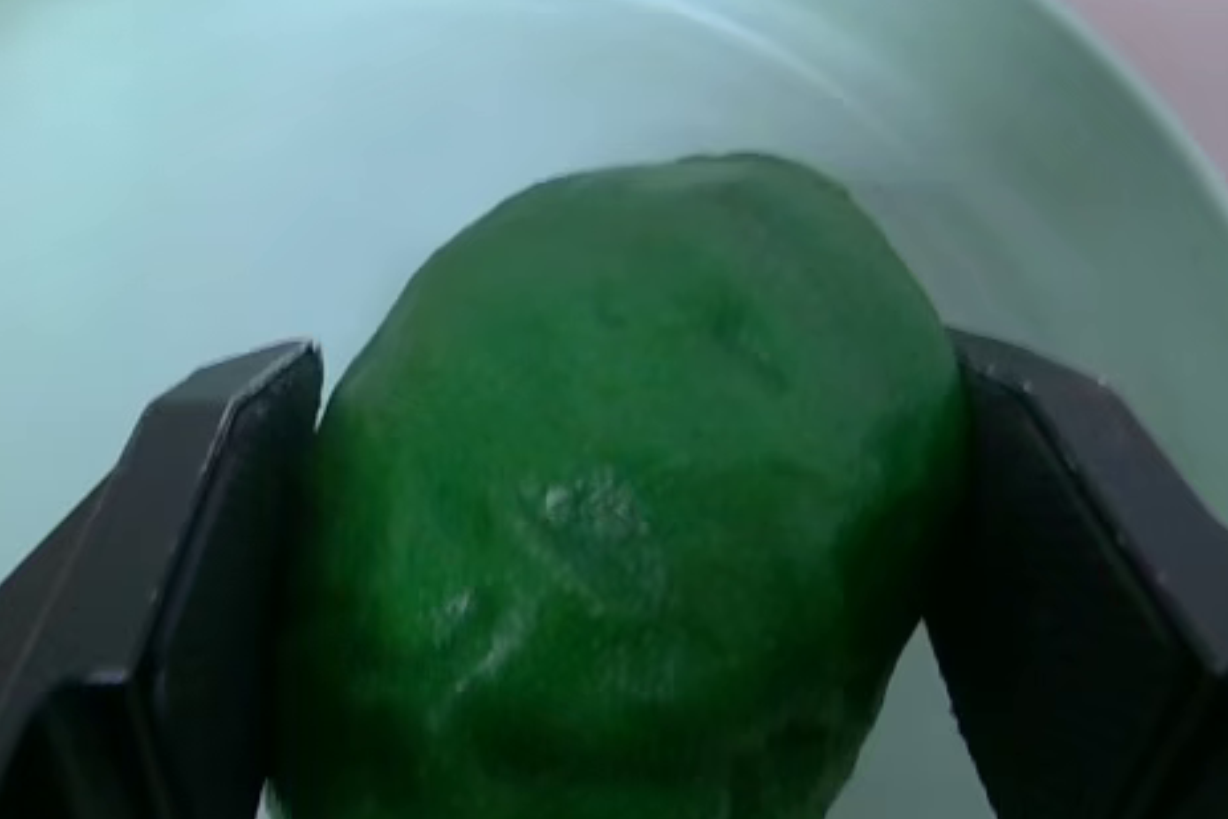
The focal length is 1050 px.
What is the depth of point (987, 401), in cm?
8.1
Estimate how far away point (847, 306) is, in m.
0.078
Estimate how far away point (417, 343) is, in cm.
7.9
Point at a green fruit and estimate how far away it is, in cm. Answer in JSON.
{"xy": [627, 534], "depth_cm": 6.6}
